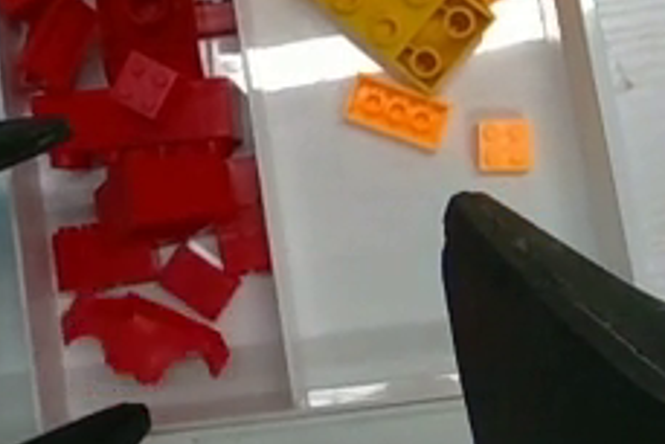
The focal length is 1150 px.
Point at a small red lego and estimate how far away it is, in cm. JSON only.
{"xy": [143, 335], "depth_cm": 36.5}
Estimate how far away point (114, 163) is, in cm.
35.6
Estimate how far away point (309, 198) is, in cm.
37.8
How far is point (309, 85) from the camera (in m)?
0.38
